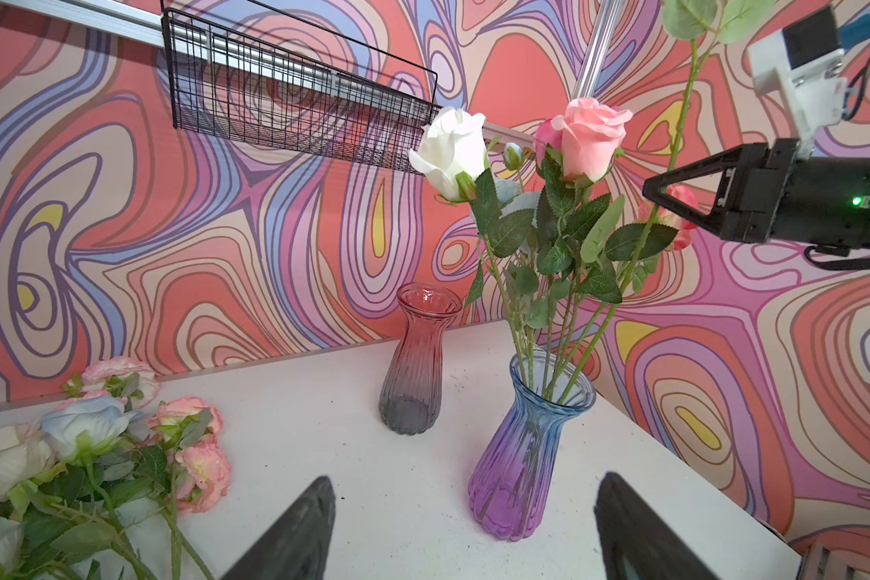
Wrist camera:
Camera-to-purple vase located at x=512, y=474 range, in cm? A rough figure will do. 42
Please say distance from gripper finger tip until the pink bloom located at x=202, y=489. Answer in cm. A rough figure will do. 44
How far to the side of the end effector does the purple vase located at x=512, y=474 lie, in cm? A rough figure will do. 6 to the right
Is the bud located at x=465, y=182 less than 38 centimeters away from the gripper tips or not? (yes/no) yes
